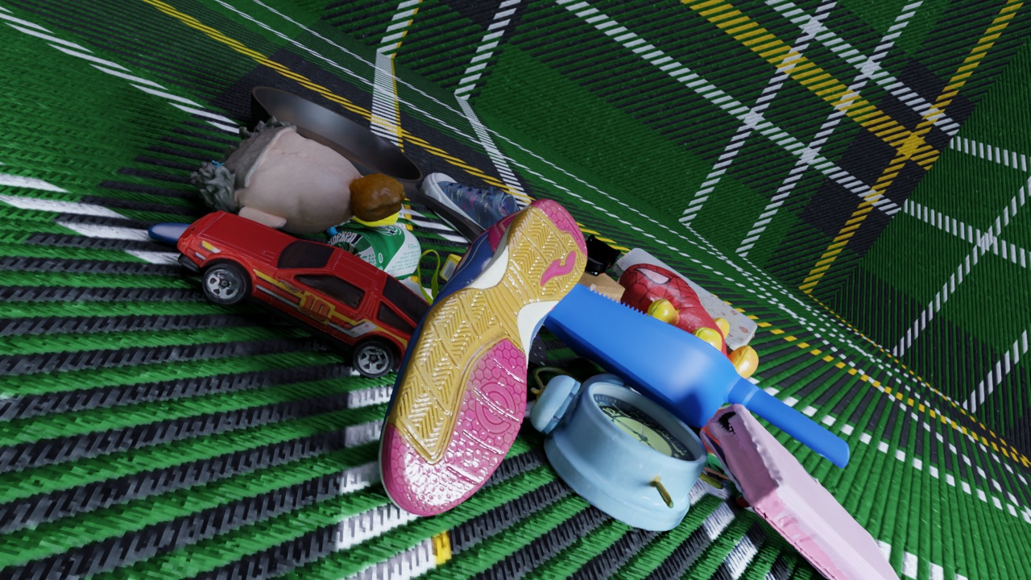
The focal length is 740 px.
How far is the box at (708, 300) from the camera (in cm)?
109.6
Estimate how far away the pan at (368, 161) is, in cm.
91.1
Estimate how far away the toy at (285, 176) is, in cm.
62.4
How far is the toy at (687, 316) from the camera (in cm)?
94.9
